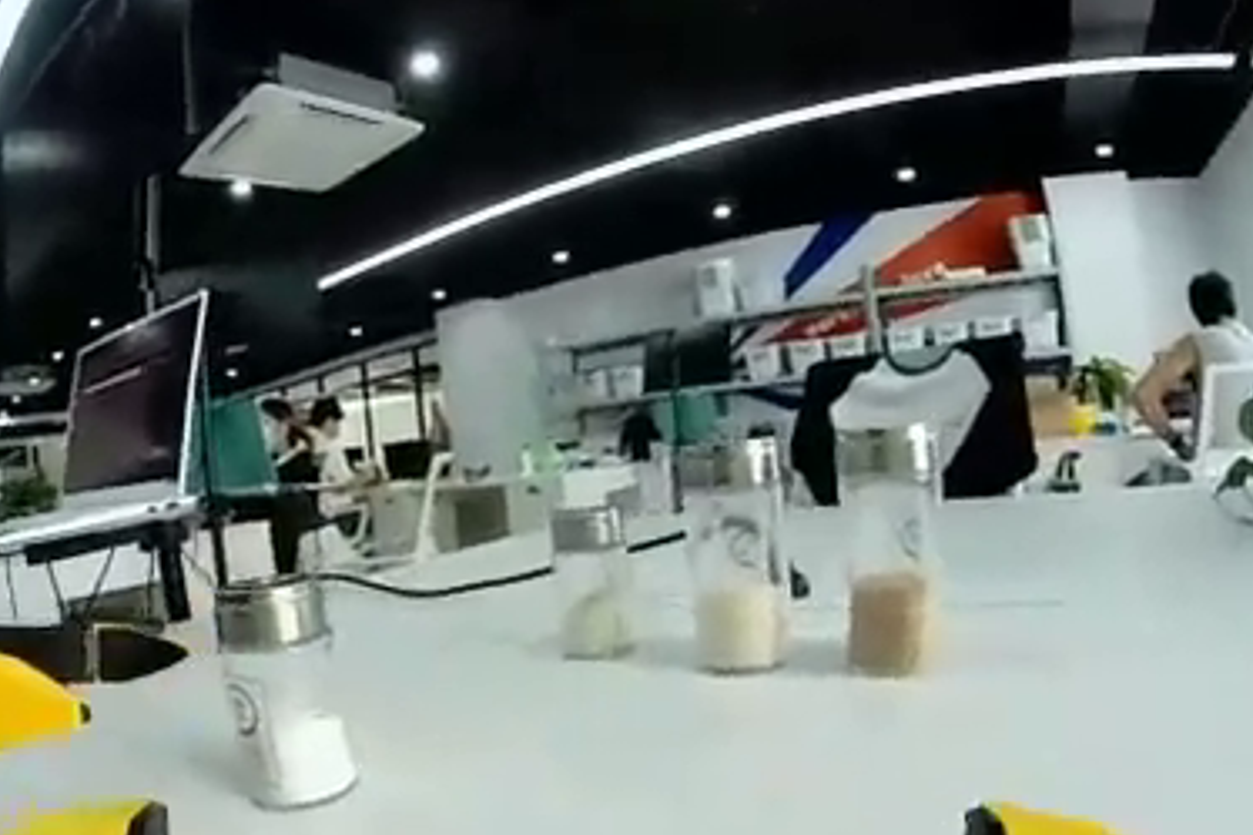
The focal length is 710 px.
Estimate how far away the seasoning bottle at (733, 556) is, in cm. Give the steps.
True size ≈ 4.7 cm
Opposite edges: (691, 560), (781, 552)
Size in pixels = √((781 - 691)² + (560 - 552)²) = 90 px
Depth = focal length · true size / size in pixels = 710 · 4.7 / 90 = 37.1 cm
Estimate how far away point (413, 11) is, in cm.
258.9
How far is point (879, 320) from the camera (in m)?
4.508
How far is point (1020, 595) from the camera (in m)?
0.409
